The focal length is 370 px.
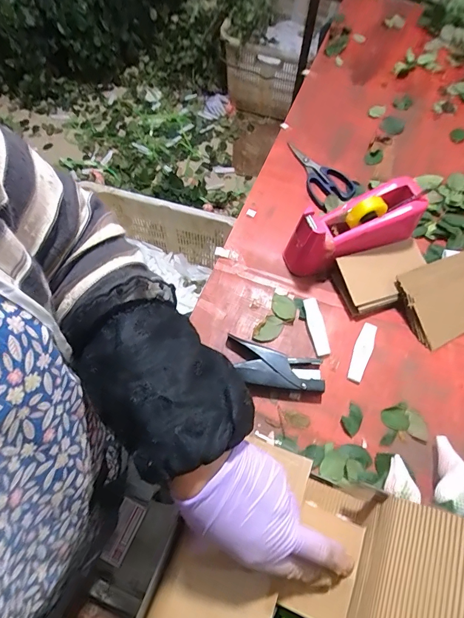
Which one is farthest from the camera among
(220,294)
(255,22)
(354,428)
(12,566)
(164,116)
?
(164,116)

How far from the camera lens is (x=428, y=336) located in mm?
559

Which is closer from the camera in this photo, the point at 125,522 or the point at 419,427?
the point at 125,522

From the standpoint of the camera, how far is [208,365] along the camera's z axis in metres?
0.284

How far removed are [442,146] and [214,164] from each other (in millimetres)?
1142

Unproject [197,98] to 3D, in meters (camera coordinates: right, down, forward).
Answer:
(-0.170, -1.041, 1.809)

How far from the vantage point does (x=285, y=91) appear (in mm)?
1594

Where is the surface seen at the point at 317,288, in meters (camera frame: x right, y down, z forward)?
(0.137, -0.034, 0.588)

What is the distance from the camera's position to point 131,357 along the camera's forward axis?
0.257m

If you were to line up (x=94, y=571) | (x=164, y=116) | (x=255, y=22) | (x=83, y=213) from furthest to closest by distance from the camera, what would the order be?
(x=164, y=116) → (x=255, y=22) → (x=94, y=571) → (x=83, y=213)

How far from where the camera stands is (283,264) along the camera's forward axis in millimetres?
594

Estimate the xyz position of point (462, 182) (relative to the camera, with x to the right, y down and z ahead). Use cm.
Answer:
(41.5, -22.8, 65.8)

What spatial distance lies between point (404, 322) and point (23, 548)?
53.3 cm

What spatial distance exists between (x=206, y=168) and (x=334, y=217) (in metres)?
1.275

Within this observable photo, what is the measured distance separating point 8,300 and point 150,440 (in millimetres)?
119

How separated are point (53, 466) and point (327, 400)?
36.3 cm

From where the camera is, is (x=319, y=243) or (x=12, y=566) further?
(x=319, y=243)

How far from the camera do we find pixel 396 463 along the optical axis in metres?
0.441

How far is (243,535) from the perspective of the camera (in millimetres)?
254

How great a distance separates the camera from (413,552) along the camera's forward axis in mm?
278

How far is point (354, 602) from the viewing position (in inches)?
11.63

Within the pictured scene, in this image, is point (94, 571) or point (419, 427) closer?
point (94, 571)

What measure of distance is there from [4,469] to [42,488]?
0.045m
